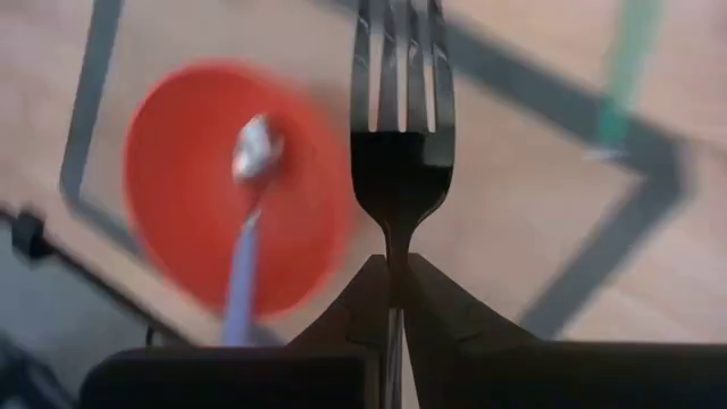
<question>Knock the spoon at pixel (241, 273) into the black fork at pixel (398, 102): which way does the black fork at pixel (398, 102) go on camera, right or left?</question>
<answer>right</answer>
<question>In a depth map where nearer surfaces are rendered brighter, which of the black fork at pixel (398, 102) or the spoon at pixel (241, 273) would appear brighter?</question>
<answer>the black fork</answer>
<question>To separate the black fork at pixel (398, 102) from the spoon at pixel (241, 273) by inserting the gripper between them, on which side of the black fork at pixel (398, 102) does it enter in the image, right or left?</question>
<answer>left</answer>
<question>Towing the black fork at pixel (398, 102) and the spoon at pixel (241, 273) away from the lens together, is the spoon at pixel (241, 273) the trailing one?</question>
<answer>no</answer>
